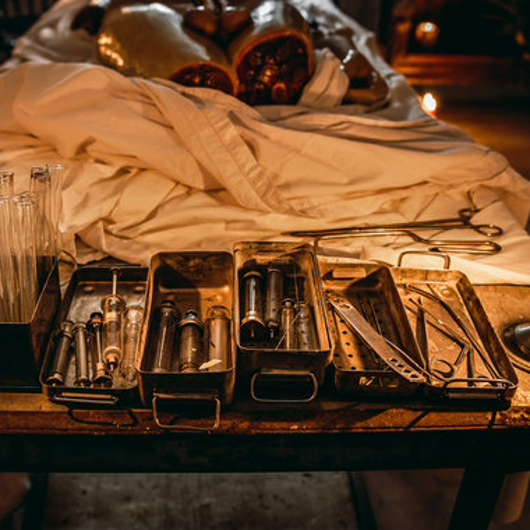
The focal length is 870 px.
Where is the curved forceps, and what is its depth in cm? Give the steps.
Position in the image: (412, 225)
Edges: (286, 233), (501, 228)
Size in pixels = sqrt((501 - 286)^2 + (233 - 228)^2) = 215 px
Physical size: about 23.8 cm
Distance from the camera = focal length * physical size / size in pixels = 870 * 23.8 / 215 = 96.3 cm
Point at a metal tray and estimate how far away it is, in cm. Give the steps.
Position in the image: (186, 296)
Edges: (182, 428), (191, 253)
Size in pixels = sqrt((191 - 182)^2 + (428 - 253)^2) = 175 px
Physical size: about 16.5 cm
Distance from the camera = focal length * physical size / size in pixels = 870 * 16.5 / 175 = 82.0 cm
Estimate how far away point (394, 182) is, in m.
0.989
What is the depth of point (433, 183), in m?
1.017
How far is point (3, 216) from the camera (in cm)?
72.3
